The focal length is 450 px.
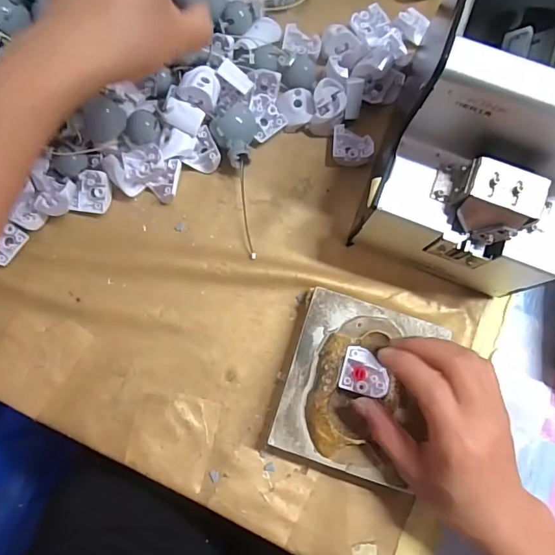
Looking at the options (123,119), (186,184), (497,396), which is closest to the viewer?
(497,396)

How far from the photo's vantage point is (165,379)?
13.05 inches

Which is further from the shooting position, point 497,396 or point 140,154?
point 140,154

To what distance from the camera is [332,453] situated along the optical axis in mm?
305

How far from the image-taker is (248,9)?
386 mm

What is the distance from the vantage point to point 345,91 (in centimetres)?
37.5

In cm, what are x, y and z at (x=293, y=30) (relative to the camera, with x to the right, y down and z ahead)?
(1.4, -22.0, 40.7)

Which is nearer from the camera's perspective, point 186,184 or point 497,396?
point 497,396

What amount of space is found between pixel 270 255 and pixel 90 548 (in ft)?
0.894

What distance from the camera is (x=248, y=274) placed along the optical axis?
351 millimetres

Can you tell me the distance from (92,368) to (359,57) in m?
0.337

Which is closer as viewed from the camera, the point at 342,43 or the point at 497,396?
the point at 497,396

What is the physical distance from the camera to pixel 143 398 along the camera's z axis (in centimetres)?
32.7

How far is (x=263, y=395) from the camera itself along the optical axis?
0.336m

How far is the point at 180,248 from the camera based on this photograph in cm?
35.6

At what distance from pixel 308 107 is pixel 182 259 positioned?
0.165 metres

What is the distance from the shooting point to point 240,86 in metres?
0.372

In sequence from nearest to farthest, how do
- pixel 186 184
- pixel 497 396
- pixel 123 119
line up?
pixel 497 396 → pixel 123 119 → pixel 186 184

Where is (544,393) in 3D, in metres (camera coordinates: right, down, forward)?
(0.202, 0.088, 0.355)

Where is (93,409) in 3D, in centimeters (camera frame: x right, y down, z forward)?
(-13.5, 9.7, 32.4)

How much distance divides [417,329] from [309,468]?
0.126 m

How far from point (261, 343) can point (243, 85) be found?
0.211 m

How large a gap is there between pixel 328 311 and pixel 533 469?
189mm
